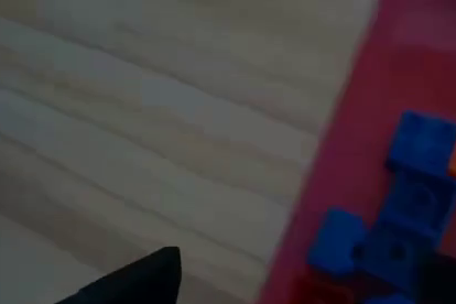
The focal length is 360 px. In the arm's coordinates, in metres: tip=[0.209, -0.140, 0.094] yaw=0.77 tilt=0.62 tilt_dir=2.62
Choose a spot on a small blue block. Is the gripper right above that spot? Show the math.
Small blue block: at (343, 230)
Going straight down, the gripper lands at: (319, 271)
Error right in the picture ≈ 0.012 m
Error up in the picture ≈ 0.020 m
Picture right, in the arm's axes = (cos(yaw), sin(yaw)) = (cos(0.77), sin(0.77)) = (0.718, 0.696)
Picture up, in the arm's axes = (-sin(yaw), cos(yaw)) = (-0.696, 0.718)
Move = error right × picture right + error up × picture up = 0.012 × (0.718, 0.696) + 0.020 × (-0.696, 0.718) = (-0.005, 0.023) m
New position = tip + move = (0.209, -0.140) + (-0.005, 0.023) = (0.204, -0.117) m
Length of the move = √((-0.005)² + 0.023²) = 0.024 m
Lined up (within 0.02 m)? 0.024 ≥ 0.02, so no
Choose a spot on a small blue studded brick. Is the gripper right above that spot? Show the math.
Small blue studded brick: at (423, 197)
Going straight down, the gripper lands at: (319, 271)
Error right in the picture ≈ 0.057 m
Error up in the picture ≈ 0.039 m
Picture right, in the arm's axes = (cos(yaw), sin(yaw)) = (cos(0.77), sin(0.77)) = (0.718, 0.696)
Picture up, in the arm's axes = (-sin(yaw), cos(yaw)) = (-0.696, 0.718)
Move = error right × picture right + error up × picture up = 0.057 × (0.718, 0.696) + 0.039 × (-0.696, 0.718) = (0.014, 0.068) m
New position = tip + move = (0.209, -0.140) + (0.014, 0.068) = (0.223, -0.072) m
Length of the move = √(0.014² + 0.068²) = 0.069 m
Lined up (within 0.02 m)? 0.069 ≥ 0.02, so no
